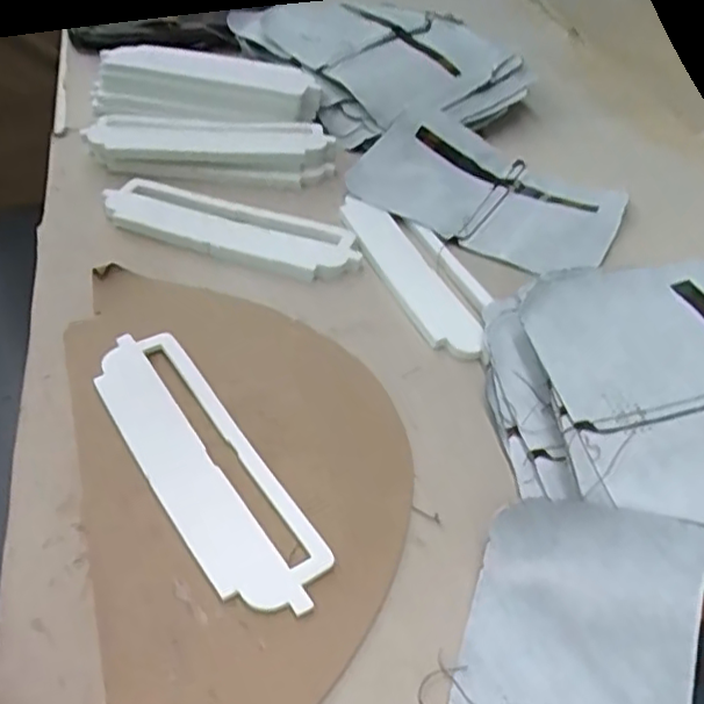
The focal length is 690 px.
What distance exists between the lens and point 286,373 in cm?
40.1

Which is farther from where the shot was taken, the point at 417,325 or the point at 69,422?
the point at 417,325

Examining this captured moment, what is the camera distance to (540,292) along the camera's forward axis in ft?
1.29

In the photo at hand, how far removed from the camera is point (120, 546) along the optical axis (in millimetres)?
326

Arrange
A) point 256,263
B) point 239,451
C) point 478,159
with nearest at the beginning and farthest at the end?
point 239,451 < point 256,263 < point 478,159

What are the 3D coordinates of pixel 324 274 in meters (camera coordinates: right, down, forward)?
(-0.018, -0.051, 0.459)

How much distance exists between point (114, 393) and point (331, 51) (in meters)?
0.40

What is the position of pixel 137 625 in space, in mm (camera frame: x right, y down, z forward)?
(-90, 115, 292)

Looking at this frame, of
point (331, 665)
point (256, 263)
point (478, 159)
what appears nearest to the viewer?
point (331, 665)

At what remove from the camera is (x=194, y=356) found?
42.9 cm

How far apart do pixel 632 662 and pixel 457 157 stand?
39.5 centimetres

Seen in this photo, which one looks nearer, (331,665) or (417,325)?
(331,665)

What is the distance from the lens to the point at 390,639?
0.953 feet

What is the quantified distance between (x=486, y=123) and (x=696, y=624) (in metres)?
0.43

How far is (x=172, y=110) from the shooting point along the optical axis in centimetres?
50.1

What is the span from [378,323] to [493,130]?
0.831ft

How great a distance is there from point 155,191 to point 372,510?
0.29m

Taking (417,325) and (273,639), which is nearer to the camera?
(273,639)

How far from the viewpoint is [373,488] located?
35.4 centimetres

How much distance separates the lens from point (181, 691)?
26.9cm

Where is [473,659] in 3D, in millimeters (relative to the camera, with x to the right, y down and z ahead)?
(50, 126, 285)

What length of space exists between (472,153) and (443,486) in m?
0.32

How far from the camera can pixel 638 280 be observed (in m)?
0.39
